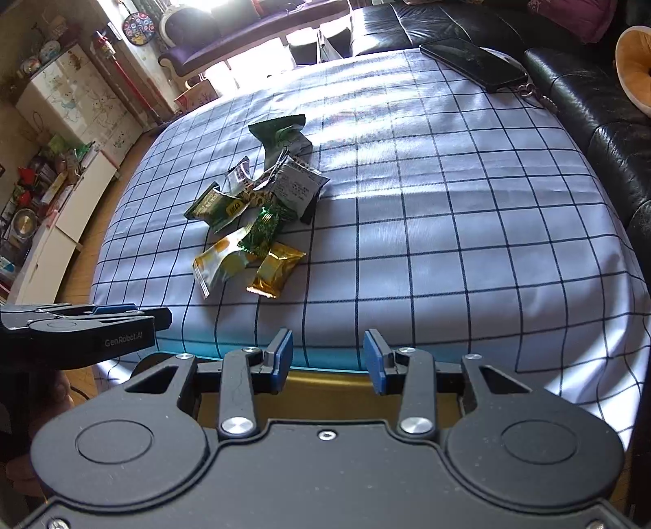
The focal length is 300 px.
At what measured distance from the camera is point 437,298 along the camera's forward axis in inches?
8.32

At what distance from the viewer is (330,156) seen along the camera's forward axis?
31.3cm

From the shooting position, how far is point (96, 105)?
1.78 meters

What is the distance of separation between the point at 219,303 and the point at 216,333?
0.03 meters

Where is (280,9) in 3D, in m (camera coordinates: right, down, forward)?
(-0.427, -2.239, 1.933)

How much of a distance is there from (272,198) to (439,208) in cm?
15.5

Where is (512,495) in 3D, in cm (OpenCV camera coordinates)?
(3.0, 3.8, 3.2)

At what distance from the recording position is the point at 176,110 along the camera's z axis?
2268 mm

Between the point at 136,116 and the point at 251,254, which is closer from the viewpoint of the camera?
the point at 251,254

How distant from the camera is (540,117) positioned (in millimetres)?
253

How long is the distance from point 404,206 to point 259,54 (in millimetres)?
2962

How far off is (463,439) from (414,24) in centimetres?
158.1

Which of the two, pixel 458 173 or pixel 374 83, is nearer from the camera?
pixel 458 173

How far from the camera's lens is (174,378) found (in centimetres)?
7.1

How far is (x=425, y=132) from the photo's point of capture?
0.953 feet

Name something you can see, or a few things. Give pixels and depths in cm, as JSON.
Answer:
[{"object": "gold packet", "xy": [276, 270], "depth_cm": 24.3}, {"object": "gold tray", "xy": [325, 380], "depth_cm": 21.1}]

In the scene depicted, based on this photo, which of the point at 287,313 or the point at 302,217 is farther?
the point at 302,217

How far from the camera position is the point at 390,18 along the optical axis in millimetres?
1216
